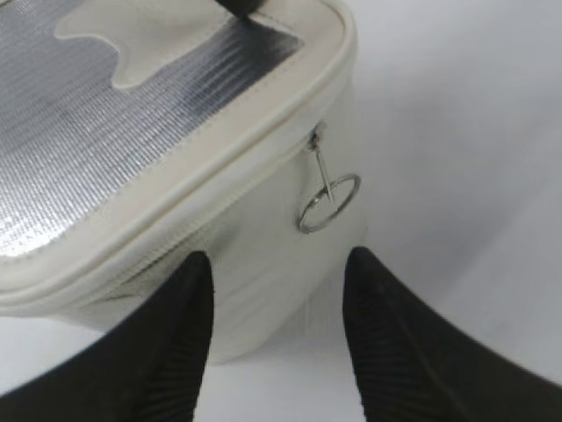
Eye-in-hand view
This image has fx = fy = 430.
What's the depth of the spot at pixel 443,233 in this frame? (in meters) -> 0.240 m.
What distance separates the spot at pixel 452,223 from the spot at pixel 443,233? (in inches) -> Approximately 0.3 in.
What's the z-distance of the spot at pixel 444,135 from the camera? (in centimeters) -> About 27.2 cm from the camera.
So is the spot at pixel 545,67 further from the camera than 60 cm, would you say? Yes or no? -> no
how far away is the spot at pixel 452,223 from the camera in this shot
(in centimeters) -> 24.2 cm.
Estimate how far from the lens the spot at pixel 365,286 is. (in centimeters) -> Roughly 9.6 cm from the viewpoint.
